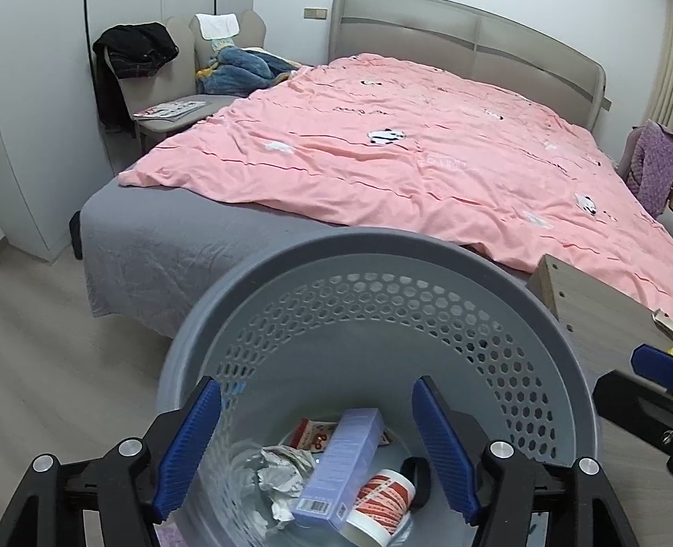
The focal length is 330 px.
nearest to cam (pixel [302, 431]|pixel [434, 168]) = Pixel [302, 431].
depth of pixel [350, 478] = 10.8in.
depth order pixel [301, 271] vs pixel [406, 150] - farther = Pixel [406, 150].
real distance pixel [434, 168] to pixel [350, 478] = 22.8in.
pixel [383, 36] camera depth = 66.7in.
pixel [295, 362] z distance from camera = 11.1in.
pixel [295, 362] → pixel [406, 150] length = 22.3in.
